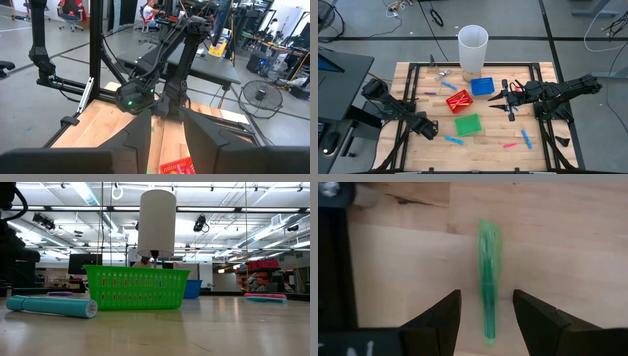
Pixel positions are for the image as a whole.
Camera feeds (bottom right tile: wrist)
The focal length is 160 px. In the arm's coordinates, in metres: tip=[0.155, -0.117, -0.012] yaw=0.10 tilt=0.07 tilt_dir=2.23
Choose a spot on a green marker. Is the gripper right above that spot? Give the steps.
Green marker: at (487, 278)
Going straight down, the gripper lands at: (488, 295)
Gap right in the image ≈ -0.001 m
Gap up in the image ≈ 0.012 m
Image right, in the arm's axes = (cos(yaw), sin(yaw)) = (cos(0.10), sin(0.10)) = (0.995, 0.100)
Image up, in the arm's axes = (-sin(yaw), cos(yaw)) = (-0.100, 0.995)
Move = gap right · image right + gap up · image up = -0.001 · (0.995, 0.100) + 0.012 · (-0.100, 0.995) = (-0.002, 0.012) m
Target = tip + move = (0.155, -0.117) + (-0.002, 0.012) = (0.153, -0.105) m
Distance to move = √((-0.002)² + 0.012²) = 0.012 m
Lined up (within 0.02 m)? 0.012 < 0.02, so yes
